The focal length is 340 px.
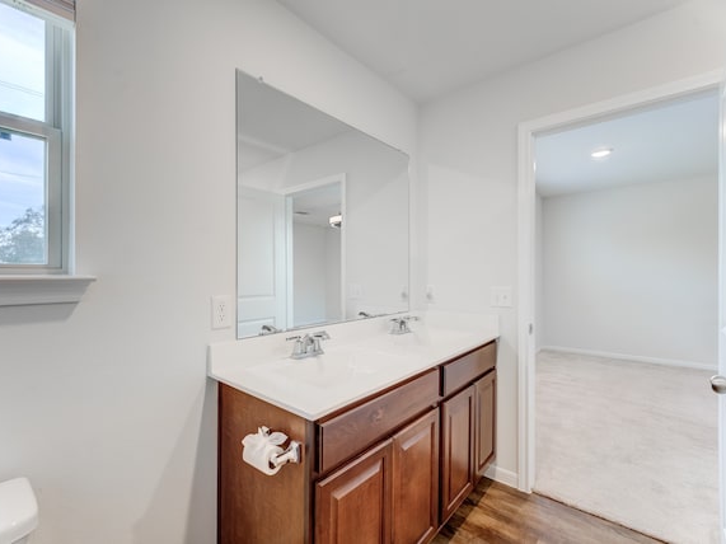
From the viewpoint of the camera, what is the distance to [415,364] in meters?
1.42

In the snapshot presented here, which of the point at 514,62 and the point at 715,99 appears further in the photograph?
the point at 715,99

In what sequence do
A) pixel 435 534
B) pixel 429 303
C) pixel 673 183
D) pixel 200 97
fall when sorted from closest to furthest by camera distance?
1. pixel 200 97
2. pixel 435 534
3. pixel 429 303
4. pixel 673 183

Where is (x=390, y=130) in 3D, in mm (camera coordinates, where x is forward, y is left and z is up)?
(2230, -178, 925)

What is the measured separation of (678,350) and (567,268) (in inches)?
65.1

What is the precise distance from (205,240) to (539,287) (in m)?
5.45

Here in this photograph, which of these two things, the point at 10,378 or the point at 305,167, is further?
the point at 305,167

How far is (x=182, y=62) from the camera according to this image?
120 centimetres

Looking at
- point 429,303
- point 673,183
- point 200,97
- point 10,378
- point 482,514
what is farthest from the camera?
point 673,183

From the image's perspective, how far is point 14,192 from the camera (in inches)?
36.3

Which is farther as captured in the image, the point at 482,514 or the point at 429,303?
the point at 429,303

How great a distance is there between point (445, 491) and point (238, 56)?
210cm

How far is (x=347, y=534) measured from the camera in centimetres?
105

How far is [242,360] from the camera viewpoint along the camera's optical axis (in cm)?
134

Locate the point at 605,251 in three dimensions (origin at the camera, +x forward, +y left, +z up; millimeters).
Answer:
(5168, -3551, 307)

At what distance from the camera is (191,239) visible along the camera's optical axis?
4.02 ft

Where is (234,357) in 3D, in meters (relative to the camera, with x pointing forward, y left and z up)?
(1.32, 0.51, -0.34)

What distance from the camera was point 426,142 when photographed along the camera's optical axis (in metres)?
2.45

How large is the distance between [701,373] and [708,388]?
31.9 inches

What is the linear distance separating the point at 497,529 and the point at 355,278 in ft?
4.72

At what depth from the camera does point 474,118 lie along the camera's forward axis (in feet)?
7.31

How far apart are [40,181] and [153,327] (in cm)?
54

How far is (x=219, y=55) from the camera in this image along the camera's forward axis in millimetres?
1312
